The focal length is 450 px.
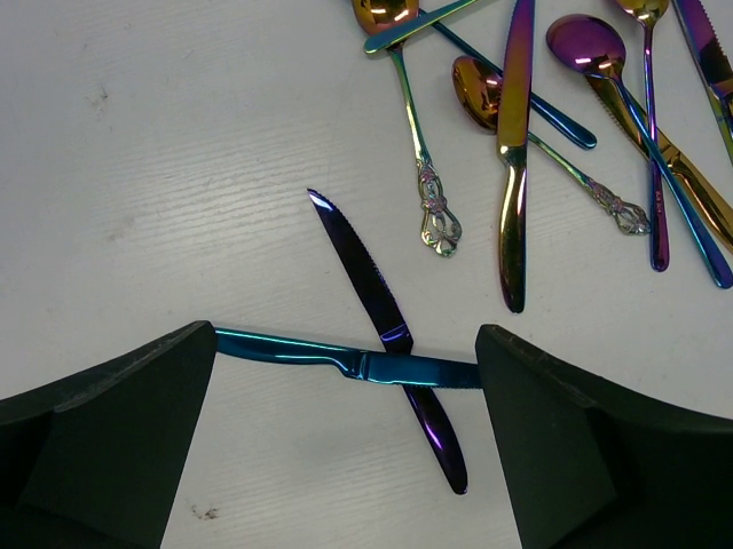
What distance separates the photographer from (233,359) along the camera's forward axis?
0.282 metres

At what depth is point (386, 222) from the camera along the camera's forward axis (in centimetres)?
28.6

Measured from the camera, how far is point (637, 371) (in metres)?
0.288

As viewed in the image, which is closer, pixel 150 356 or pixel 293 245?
pixel 150 356

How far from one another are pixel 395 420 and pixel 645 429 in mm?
231

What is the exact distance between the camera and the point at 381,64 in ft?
0.942

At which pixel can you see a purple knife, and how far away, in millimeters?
(372, 286), 283 millimeters

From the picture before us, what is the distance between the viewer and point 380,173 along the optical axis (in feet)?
0.938

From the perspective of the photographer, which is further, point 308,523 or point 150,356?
point 308,523

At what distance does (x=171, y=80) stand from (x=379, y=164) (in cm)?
14.4

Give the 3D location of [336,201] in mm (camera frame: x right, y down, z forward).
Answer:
(-16, -51, 285)

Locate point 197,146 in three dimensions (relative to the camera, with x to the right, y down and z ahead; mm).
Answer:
(-105, -86, 283)

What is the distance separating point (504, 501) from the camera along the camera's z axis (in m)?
0.285

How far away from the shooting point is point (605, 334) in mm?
288

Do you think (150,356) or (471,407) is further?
(471,407)

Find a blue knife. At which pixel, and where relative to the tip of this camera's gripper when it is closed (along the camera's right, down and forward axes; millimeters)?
[344, 364], offset (-6, 35, 131)

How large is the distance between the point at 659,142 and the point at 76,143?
374 millimetres

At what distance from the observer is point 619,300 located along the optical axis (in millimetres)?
289

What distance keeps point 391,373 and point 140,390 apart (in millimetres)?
194
